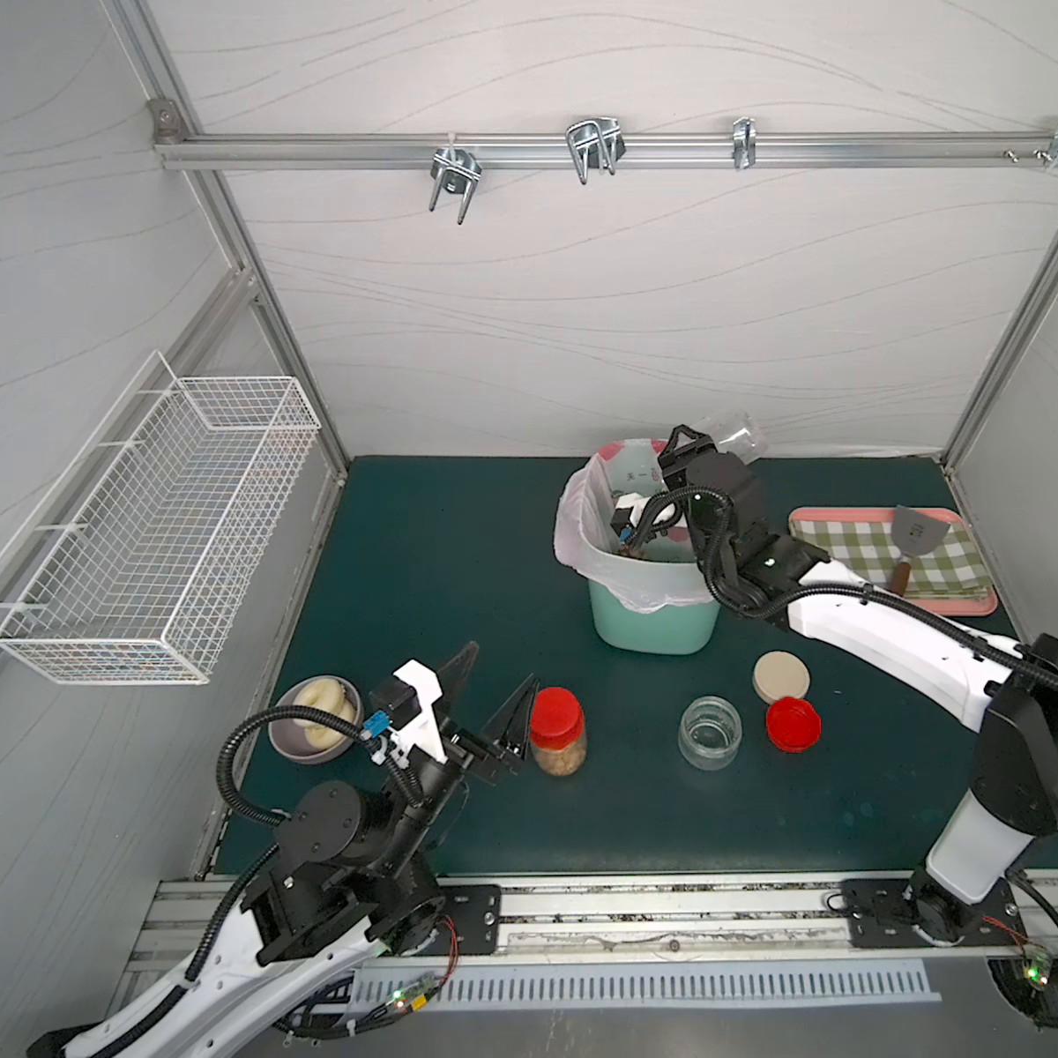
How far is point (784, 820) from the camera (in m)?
0.83
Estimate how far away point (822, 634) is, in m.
0.57
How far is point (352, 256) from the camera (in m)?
0.95
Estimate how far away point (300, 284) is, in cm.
98.5
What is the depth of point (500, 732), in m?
0.57
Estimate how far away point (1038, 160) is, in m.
0.81
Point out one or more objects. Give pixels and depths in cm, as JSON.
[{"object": "red lid peanut jar", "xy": [556, 731], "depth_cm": 77.3}, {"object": "glass peanut jar", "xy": [711, 728], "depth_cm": 90.4}, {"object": "beige jar lid", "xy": [779, 674], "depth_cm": 94.2}, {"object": "grey bowl", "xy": [291, 740], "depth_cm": 85.4}, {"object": "aluminium crossbar", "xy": [996, 150], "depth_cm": 81.3}, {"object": "mint green trash bin", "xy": [689, 627], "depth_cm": 93.3}]
